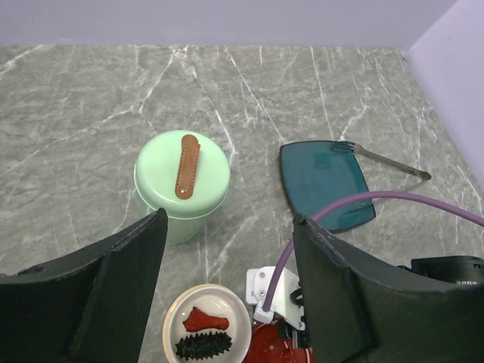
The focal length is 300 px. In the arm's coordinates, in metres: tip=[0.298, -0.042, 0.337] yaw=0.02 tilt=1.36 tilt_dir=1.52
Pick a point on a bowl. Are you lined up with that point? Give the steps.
Bowl: pixel (215, 300)
Going straight down, the gripper lands at: (169, 290)
Gap right in the picture ~ 0.064 m
Gap up in the picture ~ -0.013 m
Picture right, in the arm's axes = (cos(yaw), sin(yaw)) = (cos(0.02), sin(0.02)) = (1.000, 0.020)
Picture up, in the arm's axes = (-sin(yaw), cos(yaw)) = (-0.020, 1.000)
Move = gap right * picture right + gap up * picture up = 0.064 * (1.000, 0.020) + (-0.013) * (-0.020, 1.000) = (0.064, -0.012) m
New position = tip + move = (0.298, -0.042) + (0.064, -0.012) = (0.362, -0.054) m
Length of the move = sqrt(0.064**2 + (-0.012)**2) = 0.065 m
Lined up (within 0.02 m)? 0.065 >= 0.02, so no
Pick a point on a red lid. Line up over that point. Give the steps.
Red lid: pixel (268, 348)
Going straight down, the gripper lands at: (169, 290)
Gap right in the picture ~ 0.152 m
Gap up in the picture ~ -0.074 m
Picture right, in the arm's axes = (cos(yaw), sin(yaw)) = (cos(0.02), sin(0.02)) = (1.000, 0.020)
Picture up, in the arm's axes = (-sin(yaw), cos(yaw)) = (-0.020, 1.000)
Move = gap right * picture right + gap up * picture up = 0.152 * (1.000, 0.020) + (-0.074) * (-0.020, 1.000) = (0.153, -0.071) m
New position = tip + move = (0.298, -0.042) + (0.153, -0.071) = (0.451, -0.113) m
Length of the move = sqrt(0.153**2 + (-0.071)**2) = 0.169 m
Already lined up (within 0.02 m)? 0.169 >= 0.02, so no
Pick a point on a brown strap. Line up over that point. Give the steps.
Brown strap: pixel (190, 147)
Going straight down, the gripper lands at: (169, 290)
Gap right in the picture ~ -0.008 m (measured in the arm's xy plane; from this camera angle, the point appears right of the landing spot)
Gap up in the picture ~ 0.132 m
Picture right, in the arm's axes = (cos(yaw), sin(yaw)) = (cos(0.02), sin(0.02)) = (1.000, 0.020)
Picture up, in the arm's axes = (-sin(yaw), cos(yaw)) = (-0.020, 1.000)
Move = gap right * picture right + gap up * picture up = -0.008 * (1.000, 0.020) + 0.132 * (-0.020, 1.000) = (-0.011, 0.132) m
New position = tip + move = (0.298, -0.042) + (-0.011, 0.132) = (0.287, 0.090) m
Length of the move = sqrt((-0.011)**2 + 0.132**2) = 0.132 m
Already lined up (within 0.02 m)? 0.132 >= 0.02, so no
